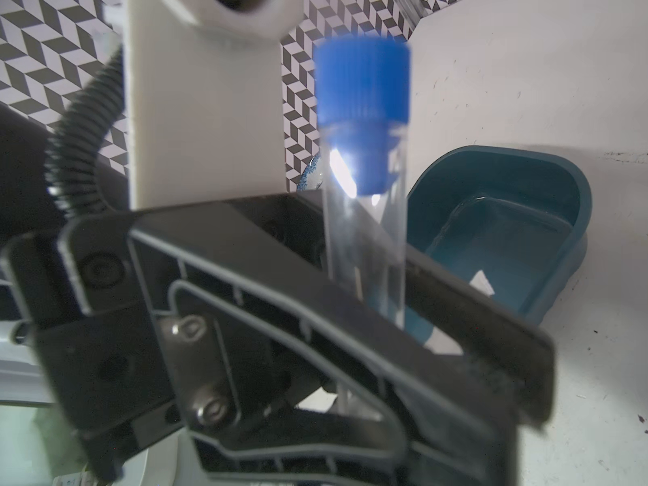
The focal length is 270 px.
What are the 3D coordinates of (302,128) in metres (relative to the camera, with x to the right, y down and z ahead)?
(-0.043, -0.235, 0.622)

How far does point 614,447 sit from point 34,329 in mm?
274

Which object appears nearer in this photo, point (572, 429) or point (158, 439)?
point (158, 439)

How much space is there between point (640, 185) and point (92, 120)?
32.7cm

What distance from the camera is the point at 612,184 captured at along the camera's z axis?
0.663ft

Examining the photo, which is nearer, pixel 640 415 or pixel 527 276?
pixel 640 415

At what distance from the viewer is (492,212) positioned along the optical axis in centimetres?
27.0

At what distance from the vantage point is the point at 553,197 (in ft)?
0.694

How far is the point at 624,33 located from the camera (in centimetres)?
24.8

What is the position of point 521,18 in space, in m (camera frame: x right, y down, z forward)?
(0.282, -0.300, 0.371)

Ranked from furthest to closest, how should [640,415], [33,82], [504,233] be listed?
[33,82], [504,233], [640,415]

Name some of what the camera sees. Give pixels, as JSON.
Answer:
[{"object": "little water", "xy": [494, 235]}]

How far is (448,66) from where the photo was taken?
45.1cm

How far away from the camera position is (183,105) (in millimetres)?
78

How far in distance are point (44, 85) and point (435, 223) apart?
0.598 meters

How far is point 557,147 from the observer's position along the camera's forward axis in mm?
251

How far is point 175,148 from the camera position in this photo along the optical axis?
8.1 cm
